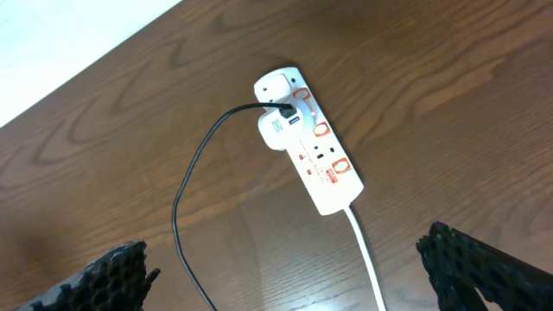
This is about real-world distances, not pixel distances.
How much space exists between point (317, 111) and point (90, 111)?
409mm

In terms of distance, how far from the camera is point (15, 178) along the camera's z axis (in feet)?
1.75

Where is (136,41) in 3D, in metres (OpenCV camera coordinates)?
(-0.242, -0.199, 0.489)

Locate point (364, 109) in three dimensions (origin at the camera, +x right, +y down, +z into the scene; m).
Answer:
(0.124, -0.061, 0.384)

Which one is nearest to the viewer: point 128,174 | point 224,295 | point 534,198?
point 534,198

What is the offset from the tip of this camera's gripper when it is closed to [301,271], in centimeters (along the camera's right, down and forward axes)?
(3.8, 12.7, 28.9)

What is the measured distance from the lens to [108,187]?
47.6 cm

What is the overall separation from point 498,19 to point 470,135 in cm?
15.4

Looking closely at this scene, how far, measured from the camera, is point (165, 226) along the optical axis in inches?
17.39

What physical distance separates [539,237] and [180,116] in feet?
1.65

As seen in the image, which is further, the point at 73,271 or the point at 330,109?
the point at 73,271

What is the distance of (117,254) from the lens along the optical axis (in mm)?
81

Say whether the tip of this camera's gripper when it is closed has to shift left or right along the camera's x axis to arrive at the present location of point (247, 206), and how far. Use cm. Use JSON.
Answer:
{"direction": "left", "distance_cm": 3.8}

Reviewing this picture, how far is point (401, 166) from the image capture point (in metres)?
0.36

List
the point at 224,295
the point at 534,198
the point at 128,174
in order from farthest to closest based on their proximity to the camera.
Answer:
the point at 128,174 → the point at 224,295 → the point at 534,198

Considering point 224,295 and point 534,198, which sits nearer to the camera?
point 534,198

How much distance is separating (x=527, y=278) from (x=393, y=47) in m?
0.38

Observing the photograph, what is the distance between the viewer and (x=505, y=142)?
0.34 metres

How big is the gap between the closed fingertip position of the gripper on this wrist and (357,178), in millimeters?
284

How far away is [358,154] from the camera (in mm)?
380

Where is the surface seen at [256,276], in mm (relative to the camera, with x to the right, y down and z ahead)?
(-25, 175, 398)

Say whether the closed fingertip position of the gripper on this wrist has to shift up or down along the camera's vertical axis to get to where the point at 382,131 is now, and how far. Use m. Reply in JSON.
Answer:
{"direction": "up", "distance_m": 0.065}

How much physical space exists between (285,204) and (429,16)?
0.32 meters

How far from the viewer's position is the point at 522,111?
1.109ft

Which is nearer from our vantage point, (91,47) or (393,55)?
(393,55)

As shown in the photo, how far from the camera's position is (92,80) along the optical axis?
506mm

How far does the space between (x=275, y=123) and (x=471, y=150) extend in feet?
0.81
